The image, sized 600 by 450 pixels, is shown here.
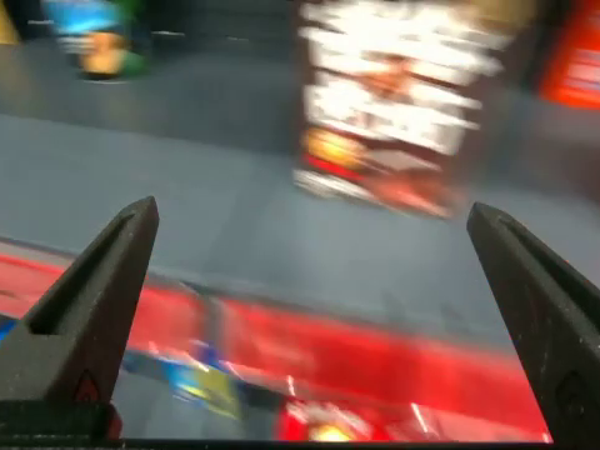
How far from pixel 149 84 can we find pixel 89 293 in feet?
0.971

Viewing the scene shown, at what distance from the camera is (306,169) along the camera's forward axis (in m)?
0.244

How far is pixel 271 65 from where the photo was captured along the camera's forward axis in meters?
0.347

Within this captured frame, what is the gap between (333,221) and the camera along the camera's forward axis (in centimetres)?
23.7

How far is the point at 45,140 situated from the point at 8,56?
0.508ft

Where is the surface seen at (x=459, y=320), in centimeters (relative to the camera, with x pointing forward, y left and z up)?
(19.3, -7.5, -4.5)

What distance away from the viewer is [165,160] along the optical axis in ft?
0.900

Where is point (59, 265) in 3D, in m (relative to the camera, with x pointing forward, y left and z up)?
(0.220, 0.133, -0.023)

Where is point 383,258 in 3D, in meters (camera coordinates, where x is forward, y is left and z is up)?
(0.219, -0.044, -0.018)

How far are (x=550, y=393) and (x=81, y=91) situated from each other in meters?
0.368

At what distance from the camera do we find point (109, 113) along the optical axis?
1.021 ft

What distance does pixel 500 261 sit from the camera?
0.106 metres

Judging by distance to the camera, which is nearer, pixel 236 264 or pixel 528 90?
pixel 236 264

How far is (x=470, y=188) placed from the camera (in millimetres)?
261

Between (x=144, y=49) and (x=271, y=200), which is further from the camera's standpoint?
(x=144, y=49)

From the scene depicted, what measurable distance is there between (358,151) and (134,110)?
0.189 metres

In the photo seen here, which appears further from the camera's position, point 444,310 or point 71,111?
point 71,111

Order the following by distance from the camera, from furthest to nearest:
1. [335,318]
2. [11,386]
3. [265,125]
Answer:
[265,125] → [335,318] → [11,386]

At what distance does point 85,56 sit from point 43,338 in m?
0.346

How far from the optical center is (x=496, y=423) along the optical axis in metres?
0.197

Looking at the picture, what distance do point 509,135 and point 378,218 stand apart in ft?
0.476

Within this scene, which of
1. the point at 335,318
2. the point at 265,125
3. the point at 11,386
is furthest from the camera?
the point at 265,125

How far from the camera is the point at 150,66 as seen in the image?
0.356m
